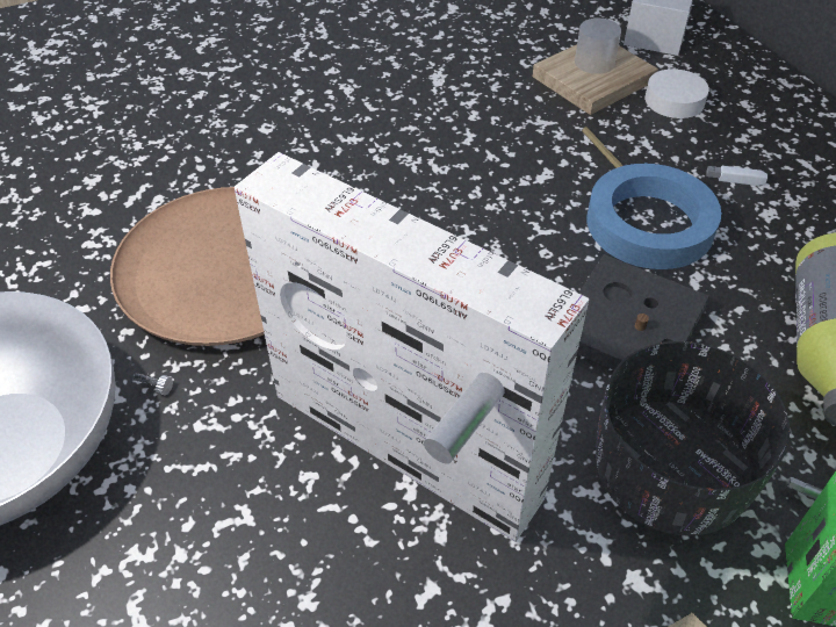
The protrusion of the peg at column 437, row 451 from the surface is 51 mm.
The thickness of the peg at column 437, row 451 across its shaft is 18 mm.
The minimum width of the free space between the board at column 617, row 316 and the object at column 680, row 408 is 8 mm.
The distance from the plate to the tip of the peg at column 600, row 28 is 39 mm.
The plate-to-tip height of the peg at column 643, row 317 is 11 mm.
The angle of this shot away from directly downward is 41°.
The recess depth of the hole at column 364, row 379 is 5 mm.
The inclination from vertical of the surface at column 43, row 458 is 90°.
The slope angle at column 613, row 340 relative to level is 0°.
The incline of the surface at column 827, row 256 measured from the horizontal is 36°.
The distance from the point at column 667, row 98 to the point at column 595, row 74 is 80 mm.
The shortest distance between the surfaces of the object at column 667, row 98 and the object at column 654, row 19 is 56 mm.
